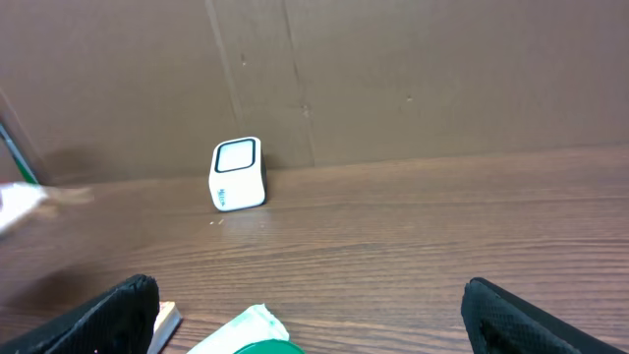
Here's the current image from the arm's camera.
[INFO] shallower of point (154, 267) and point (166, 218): Point (154, 267).
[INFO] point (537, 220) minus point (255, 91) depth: -23 cm.
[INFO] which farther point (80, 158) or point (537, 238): Point (80, 158).
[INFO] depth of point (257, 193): 53 cm.
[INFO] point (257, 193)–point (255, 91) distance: 21 cm.
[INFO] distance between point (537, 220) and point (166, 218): 56 cm.
